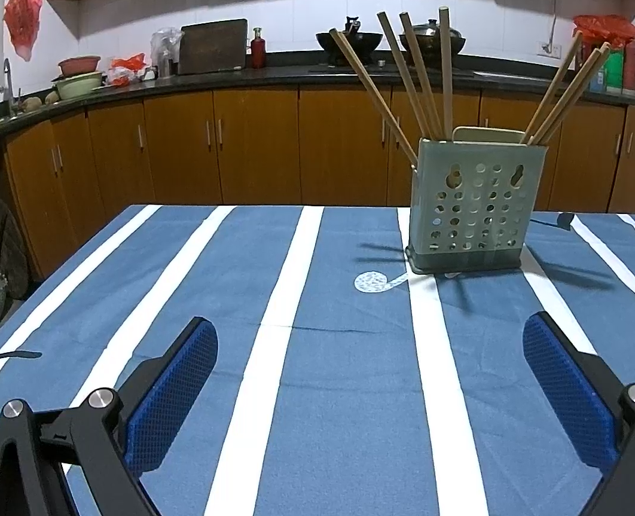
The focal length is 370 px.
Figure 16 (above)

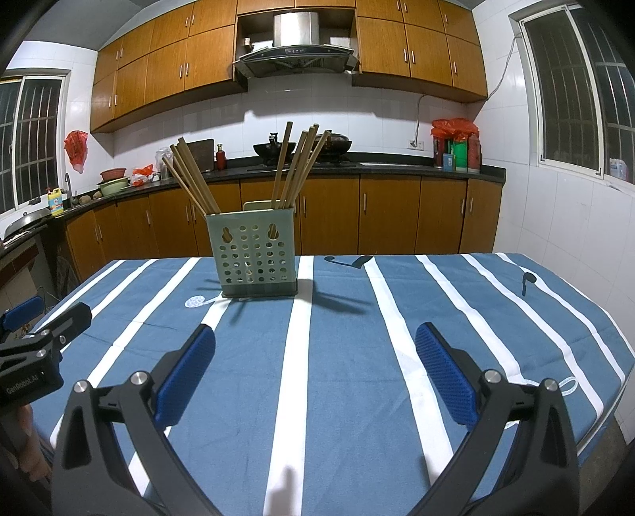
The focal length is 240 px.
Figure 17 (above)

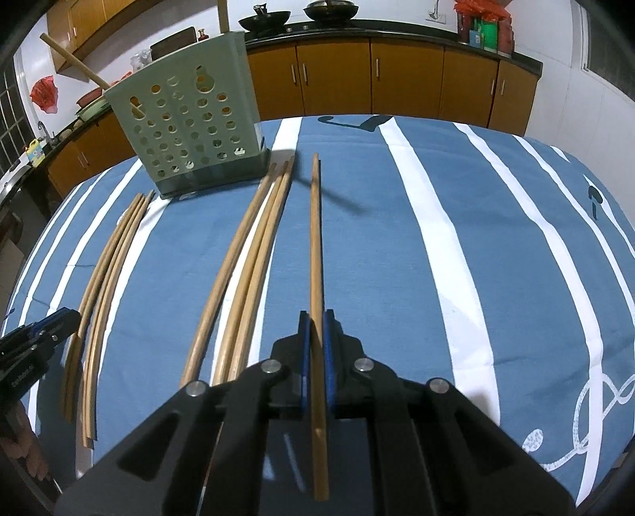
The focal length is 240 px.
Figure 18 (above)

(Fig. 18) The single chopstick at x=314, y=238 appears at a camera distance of 16.9 centimeters.
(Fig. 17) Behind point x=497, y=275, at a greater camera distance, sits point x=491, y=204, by 106.8 centimeters.
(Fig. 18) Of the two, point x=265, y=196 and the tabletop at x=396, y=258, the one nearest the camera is the tabletop at x=396, y=258.
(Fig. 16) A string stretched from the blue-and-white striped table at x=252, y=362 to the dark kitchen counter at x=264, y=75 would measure 146.2 centimeters.
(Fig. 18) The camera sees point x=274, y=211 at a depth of 18.6 centimeters.
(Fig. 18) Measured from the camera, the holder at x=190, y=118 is 16.7 centimeters away.
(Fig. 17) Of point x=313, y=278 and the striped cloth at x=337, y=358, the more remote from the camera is point x=313, y=278.
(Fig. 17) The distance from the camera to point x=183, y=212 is 153.4 centimeters.
